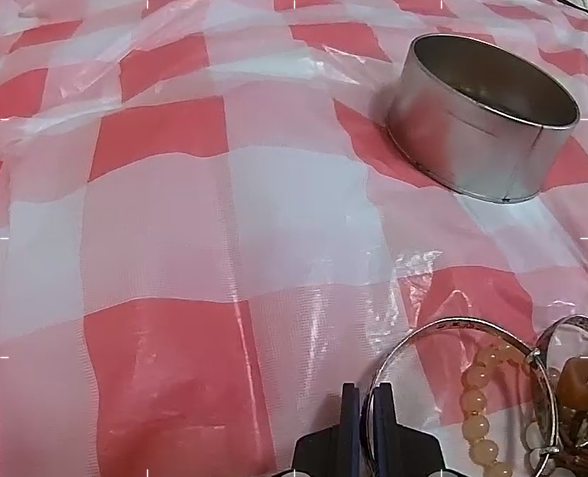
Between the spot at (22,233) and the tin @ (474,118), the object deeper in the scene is the tin @ (474,118).
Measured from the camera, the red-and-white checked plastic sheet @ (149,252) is 136 millimetres away.
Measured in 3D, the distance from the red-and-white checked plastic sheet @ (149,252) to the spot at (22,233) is 53 millimetres.
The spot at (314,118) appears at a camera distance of 193 millimetres.
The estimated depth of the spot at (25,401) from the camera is 109 millimetres.
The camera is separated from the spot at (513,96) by 233 millimetres.
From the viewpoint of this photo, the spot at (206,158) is 159 millimetres away.
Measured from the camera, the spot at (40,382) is 110 millimetres away.
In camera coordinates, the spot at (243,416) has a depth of 119 millimetres.
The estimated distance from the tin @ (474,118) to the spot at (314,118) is 71 millimetres.
